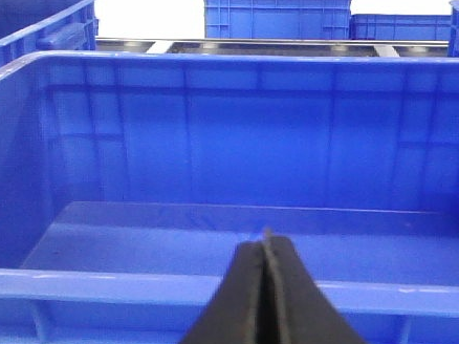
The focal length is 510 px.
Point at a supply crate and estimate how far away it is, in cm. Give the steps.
Pixel: (231, 17)
Endpoints: (205, 17), (349, 19)
Apparent span = sqrt((349 - 205)**2 + (19 - 17)**2) = 144 px
True span ~ 41.8 cm
Depth = focal length * true span / apparent span = 510 * 41.8 / 144 = 148.0 cm
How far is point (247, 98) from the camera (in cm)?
48.4
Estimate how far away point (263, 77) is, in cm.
47.5
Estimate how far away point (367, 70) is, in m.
0.47
